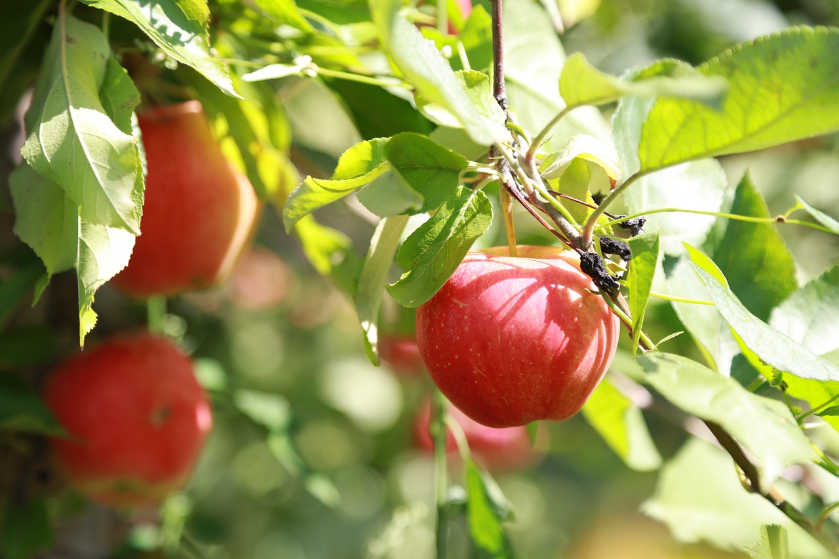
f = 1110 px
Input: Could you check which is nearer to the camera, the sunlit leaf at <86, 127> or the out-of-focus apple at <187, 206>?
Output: The sunlit leaf.
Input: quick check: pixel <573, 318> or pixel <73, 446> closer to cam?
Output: Pixel <573, 318>.
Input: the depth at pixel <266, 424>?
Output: Approx. 55.9 cm.
